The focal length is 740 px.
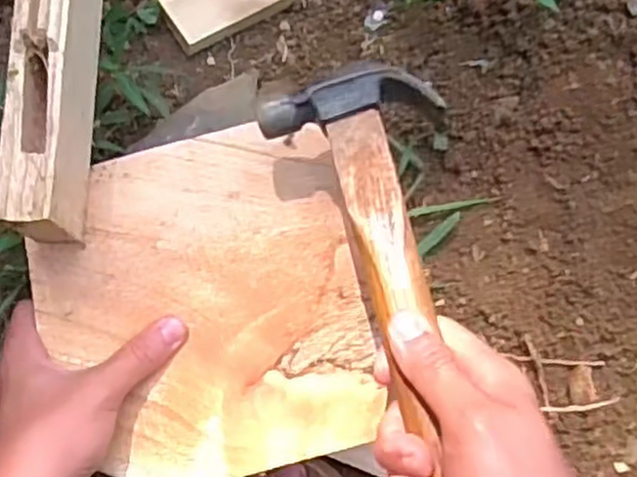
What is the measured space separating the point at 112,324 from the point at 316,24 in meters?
0.291

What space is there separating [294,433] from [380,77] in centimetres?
19.7

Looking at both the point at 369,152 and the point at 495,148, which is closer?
the point at 369,152

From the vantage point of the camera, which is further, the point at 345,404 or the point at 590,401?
the point at 590,401

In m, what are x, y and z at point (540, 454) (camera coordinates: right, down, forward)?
(0.086, 0.085, 0.300)

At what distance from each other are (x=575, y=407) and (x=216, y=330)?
0.293 meters

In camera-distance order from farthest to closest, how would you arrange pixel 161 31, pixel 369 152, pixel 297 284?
pixel 161 31, pixel 297 284, pixel 369 152

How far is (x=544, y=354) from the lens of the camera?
0.570m

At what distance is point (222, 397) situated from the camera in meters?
0.410

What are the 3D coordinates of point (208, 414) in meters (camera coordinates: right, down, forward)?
(-0.062, 0.099, 0.408)

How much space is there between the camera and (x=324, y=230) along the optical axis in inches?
17.13

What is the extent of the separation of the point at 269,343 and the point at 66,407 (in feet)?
0.381

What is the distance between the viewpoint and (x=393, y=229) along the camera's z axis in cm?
36.7

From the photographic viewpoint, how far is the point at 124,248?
42.9cm

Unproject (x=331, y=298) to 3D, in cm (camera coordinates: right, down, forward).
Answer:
(0.7, 3.5, 42.6)

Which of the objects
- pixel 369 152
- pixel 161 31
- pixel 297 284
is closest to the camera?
pixel 369 152

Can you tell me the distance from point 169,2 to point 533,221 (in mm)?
312

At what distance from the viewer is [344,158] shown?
14.95 inches

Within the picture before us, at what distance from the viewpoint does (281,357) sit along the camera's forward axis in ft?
1.368

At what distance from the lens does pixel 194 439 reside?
0.405 meters

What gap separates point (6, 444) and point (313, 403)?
16.5cm

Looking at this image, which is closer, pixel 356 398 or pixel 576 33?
pixel 356 398

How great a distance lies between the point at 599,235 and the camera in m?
0.566
